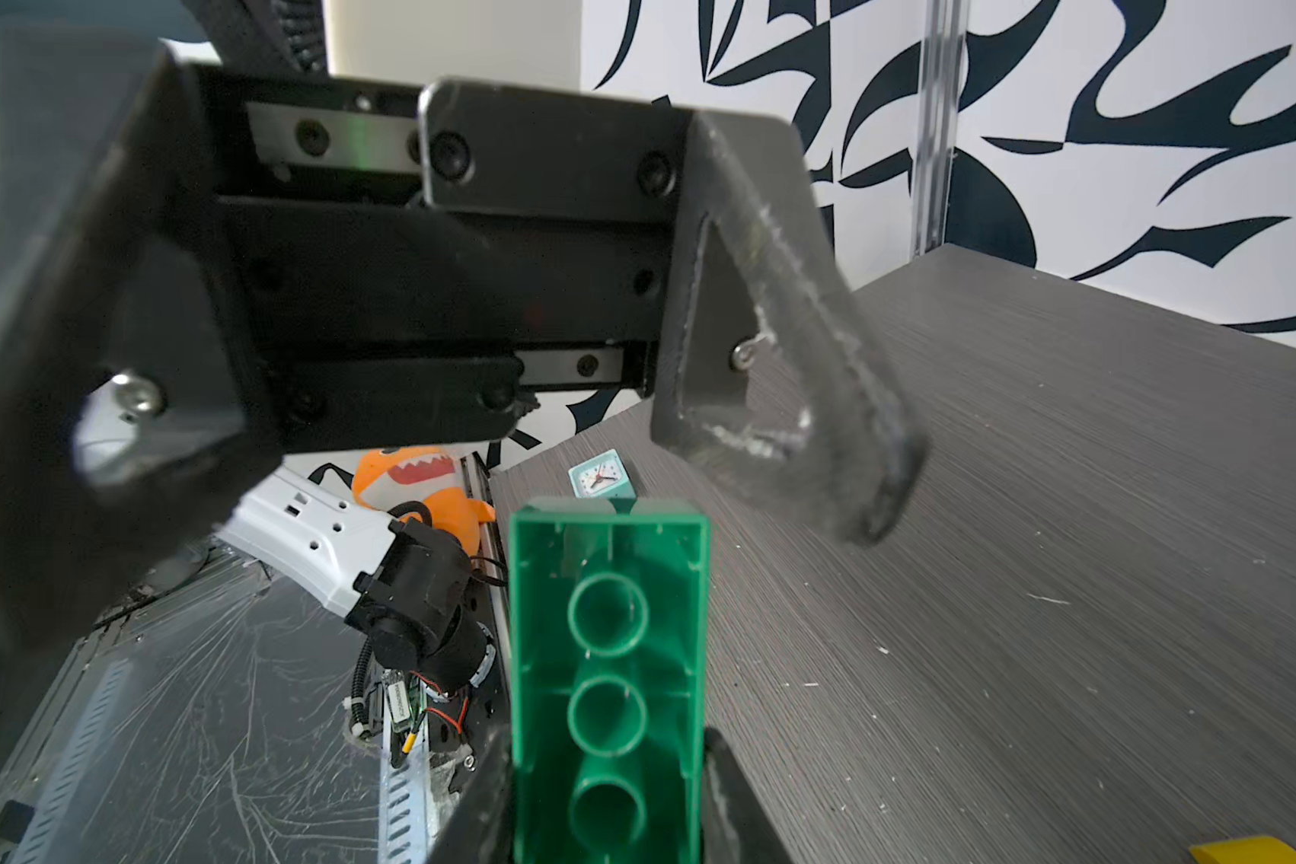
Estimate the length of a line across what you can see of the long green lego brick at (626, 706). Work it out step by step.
Physical span ≈ 2.9 cm
Edges: (514, 706), (703, 706)
Apparent span = 703 - 514 = 189 px
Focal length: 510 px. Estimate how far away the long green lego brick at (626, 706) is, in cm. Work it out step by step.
Distance = focal length × physical span / apparent span = 510 × 2.9 / 189 = 7.8 cm
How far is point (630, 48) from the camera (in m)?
0.599
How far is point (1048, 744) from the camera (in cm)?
30.3
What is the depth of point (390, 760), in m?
0.429
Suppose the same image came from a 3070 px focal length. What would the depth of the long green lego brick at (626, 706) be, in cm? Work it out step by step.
Distance = focal length × physical span / apparent span = 3070 × 2.9 / 189 = 47.1 cm
